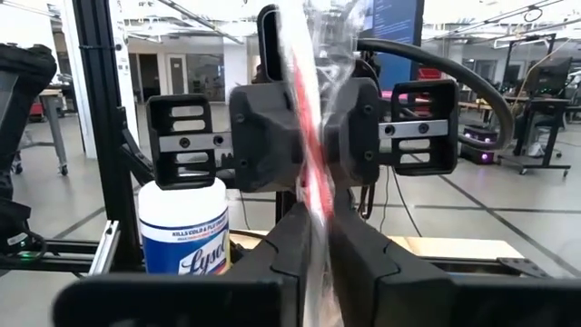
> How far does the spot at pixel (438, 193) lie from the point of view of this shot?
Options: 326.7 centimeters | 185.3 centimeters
326.7 centimeters
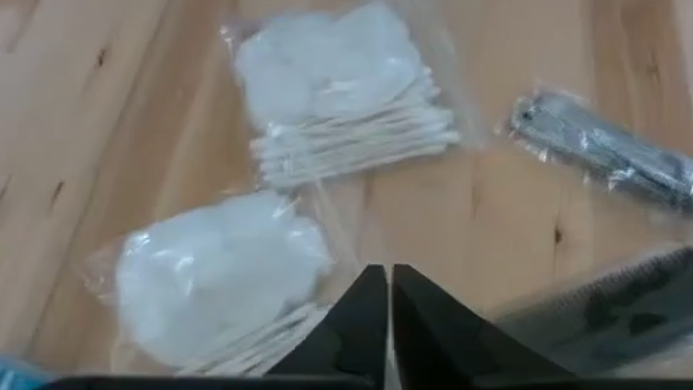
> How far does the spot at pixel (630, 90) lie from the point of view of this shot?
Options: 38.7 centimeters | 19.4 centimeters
19.4 centimeters
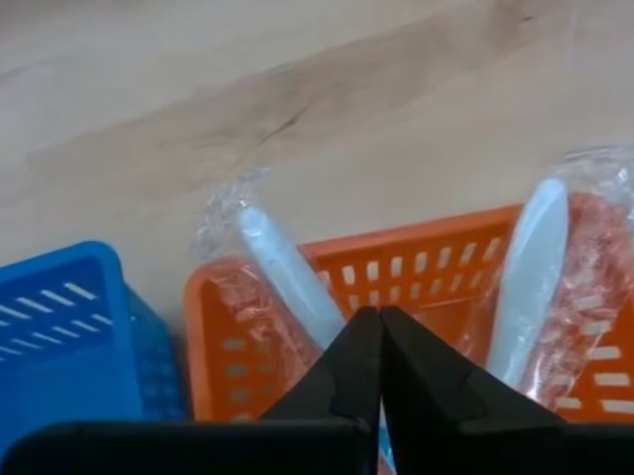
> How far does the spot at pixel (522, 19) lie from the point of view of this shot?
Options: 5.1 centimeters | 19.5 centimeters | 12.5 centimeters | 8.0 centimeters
19.5 centimeters
